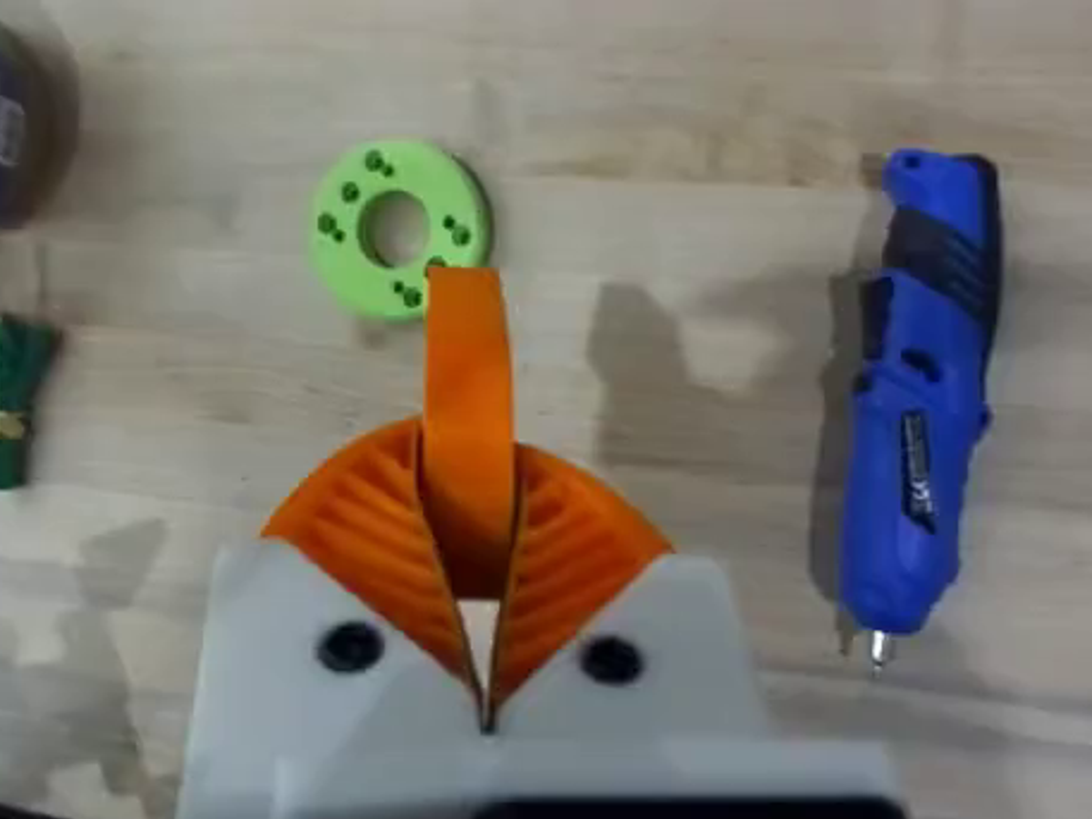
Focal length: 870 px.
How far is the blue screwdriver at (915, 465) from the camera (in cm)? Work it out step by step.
Real size: about 19.8 cm
Opposite edges: (901, 633), (943, 155)
Apparent size = sqrt((943 - 901)^2 + (633 - 155)^2) = 480 px
Distance = focal length * real size / apparent size = 870 * 19.8 / 480 = 35.9 cm
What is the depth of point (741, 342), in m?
0.410
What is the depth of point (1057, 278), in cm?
37.9
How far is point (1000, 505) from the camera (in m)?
0.389
